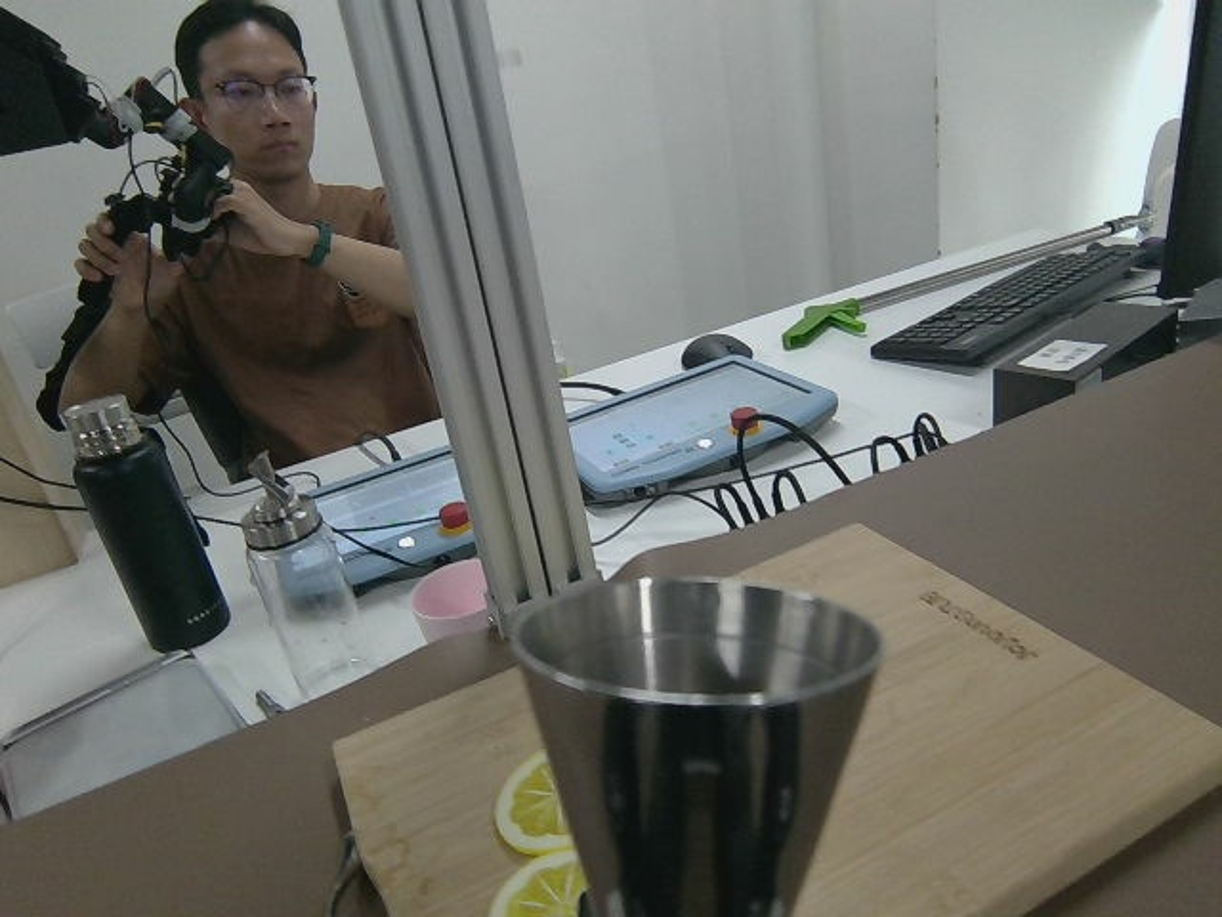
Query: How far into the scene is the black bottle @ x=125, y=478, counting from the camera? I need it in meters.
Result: About 0.715 m.
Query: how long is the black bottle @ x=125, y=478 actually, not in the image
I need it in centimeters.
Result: About 22.6 cm.
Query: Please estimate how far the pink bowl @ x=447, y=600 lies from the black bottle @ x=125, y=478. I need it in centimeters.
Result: About 29.4 cm.
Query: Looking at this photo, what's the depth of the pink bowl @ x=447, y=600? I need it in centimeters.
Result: About 64.9 cm.
